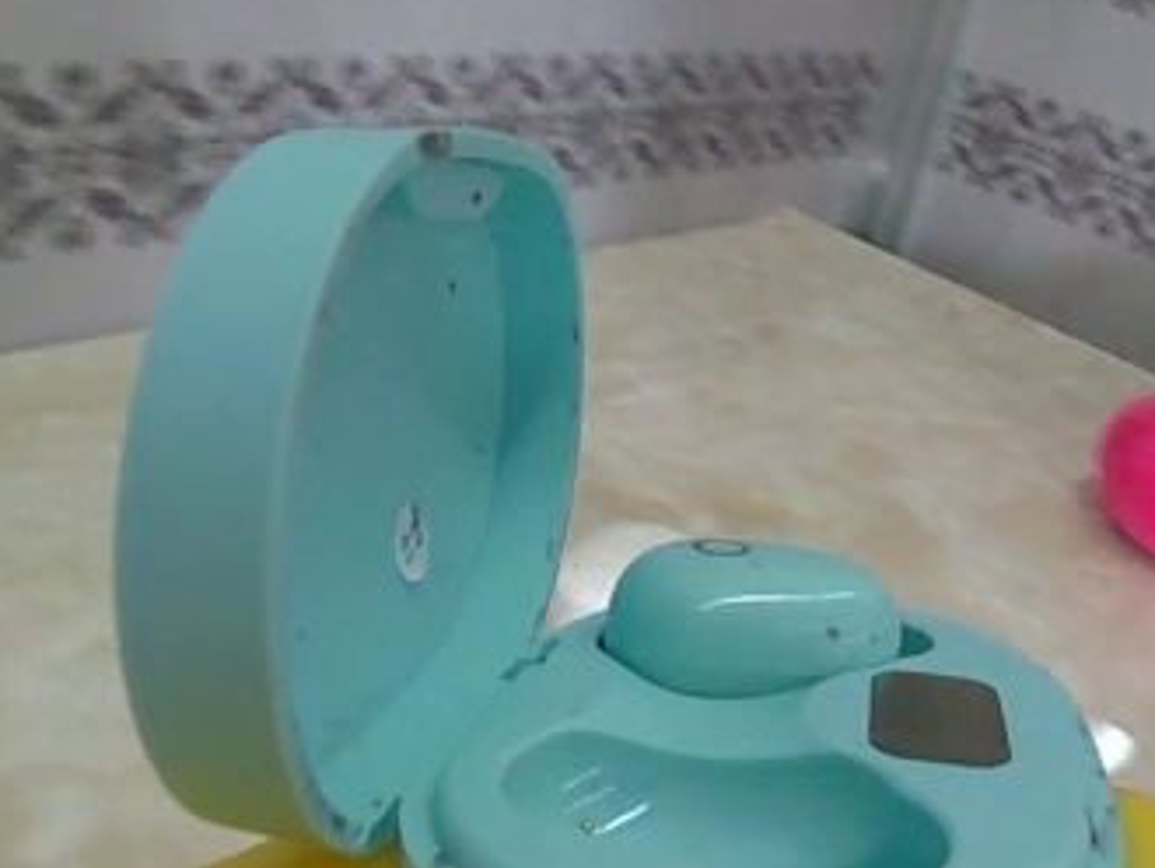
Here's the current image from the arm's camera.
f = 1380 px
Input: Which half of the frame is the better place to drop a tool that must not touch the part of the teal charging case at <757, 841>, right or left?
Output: Left.
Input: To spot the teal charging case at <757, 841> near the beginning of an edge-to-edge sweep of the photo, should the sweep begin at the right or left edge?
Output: Right.
